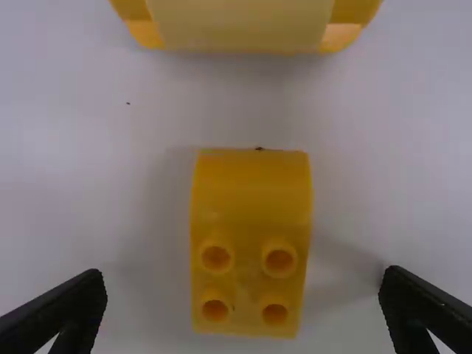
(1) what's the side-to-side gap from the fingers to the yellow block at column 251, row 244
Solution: Right by 0.2 cm.
